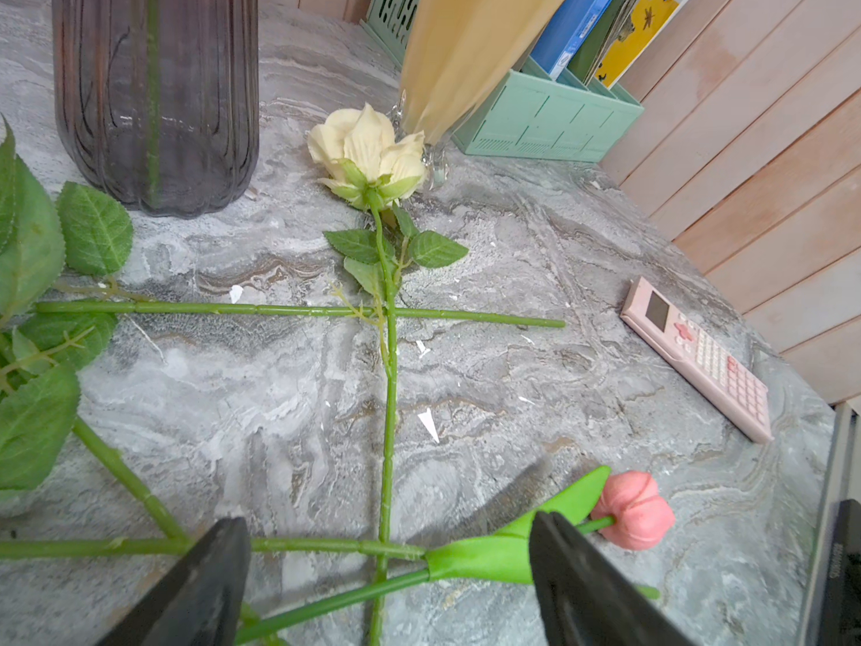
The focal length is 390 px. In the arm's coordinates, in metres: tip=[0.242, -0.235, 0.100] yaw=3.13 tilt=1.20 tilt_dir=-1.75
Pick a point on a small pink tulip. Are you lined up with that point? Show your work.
Small pink tulip: pixel (631, 500)
Spot straight below the gripper: (304, 578)
Gap right in the image ≈ 0.172 m
Gap up in the image ≈ 0.039 m
Image right, in the arm's axes = (cos(yaw), sin(yaw)) = (cos(3.13), sin(3.13)) = (-1.000, 0.012)
Image up, in the arm's axes = (-sin(yaw), cos(yaw)) = (-0.012, -1.000)
Move = gap right × image right + gap up × image up = 0.172 × (-1.000, 0.012) + 0.039 × (-0.012, -1.000) = (-0.172, -0.037) m
New position = tip + move = (0.242, -0.235) + (-0.172, -0.037) = (0.070, -0.272) m
Length of the move = √((-0.172)² + (-0.037)²) = 0.176 m
Lined up (within 0.02 m)? 0.176 ≥ 0.02, so no
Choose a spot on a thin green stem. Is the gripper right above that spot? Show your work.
Thin green stem: pixel (370, 592)
Spot straight below the gripper: (304, 578)
Gap right in the image ≈ 0.025 m
Gap up in the image ≈ -0.004 m
Image right, in the arm's axes = (cos(yaw), sin(yaw)) = (cos(3.13), sin(3.13)) = (-1.000, 0.012)
Image up, in the arm's axes = (-sin(yaw), cos(yaw)) = (-0.012, -1.000)
Move = gap right × image right + gap up × image up = 0.025 × (-1.000, 0.012) + (-0.004) × (-0.012, -1.000) = (-0.025, 0.004) m
New position = tip + move = (0.242, -0.235) + (-0.025, 0.004) = (0.217, -0.231) m
Length of the move = √((-0.025)² + 0.004²) = 0.025 m
Lined up (within 0.02 m)? 0.025 ≥ 0.02, so no
